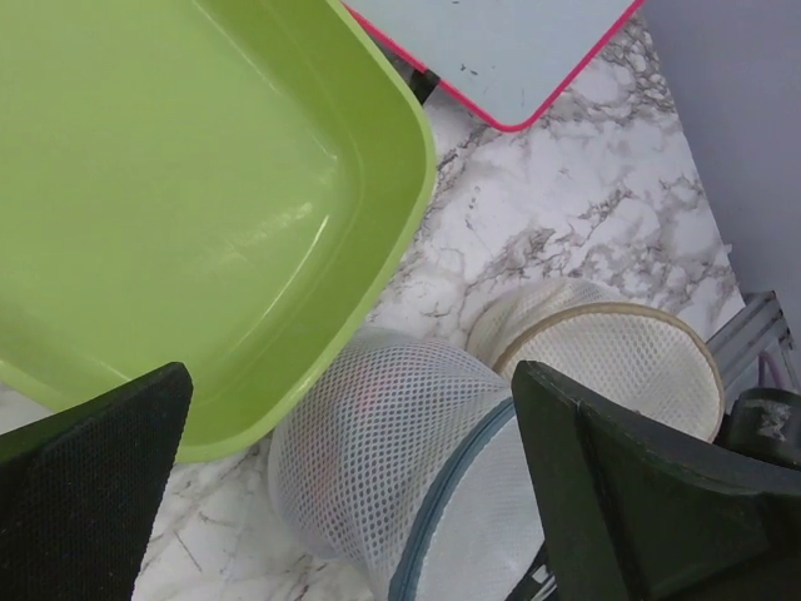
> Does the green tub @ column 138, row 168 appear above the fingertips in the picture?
Yes.
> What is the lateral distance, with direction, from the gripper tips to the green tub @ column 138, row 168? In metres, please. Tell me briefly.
Roughly 0.139 meters left.
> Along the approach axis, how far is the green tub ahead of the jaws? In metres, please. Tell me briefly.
0.201 meters ahead.
